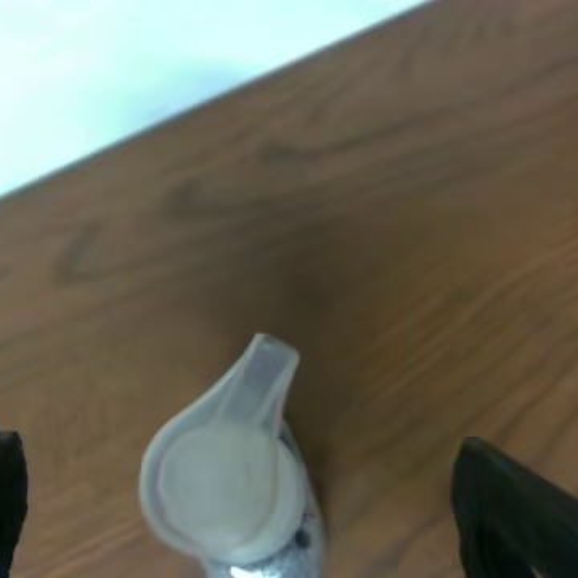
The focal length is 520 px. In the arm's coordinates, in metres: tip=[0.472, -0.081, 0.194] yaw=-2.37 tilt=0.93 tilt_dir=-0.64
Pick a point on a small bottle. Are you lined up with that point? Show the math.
Small bottle: at (228, 500)
Where the gripper would land, going straight down: (285, 508)
Gap right in the image ≈ -0.013 m
Gap up in the image ≈ 0.001 m
Image right, in the arm's axes = (cos(yaw), sin(yaw)) = (cos(-2.37), sin(-2.37)) = (-0.717, -0.697)
Image up, in the arm's axes = (-sin(yaw), cos(yaw)) = (0.697, -0.717)
Move = gap right × image right + gap up × image up = -0.013 × (-0.717, -0.697) + 0.001 × (0.697, -0.717) = (0.010, 0.008) m
Target = tip + move = (0.472, -0.081) + (0.010, 0.008) = (0.482, -0.073) m
Distance to move = √(0.010² + 0.008²) = 0.013 m
Lined up (within 0.02 m)? 0.013 < 0.02, so yes
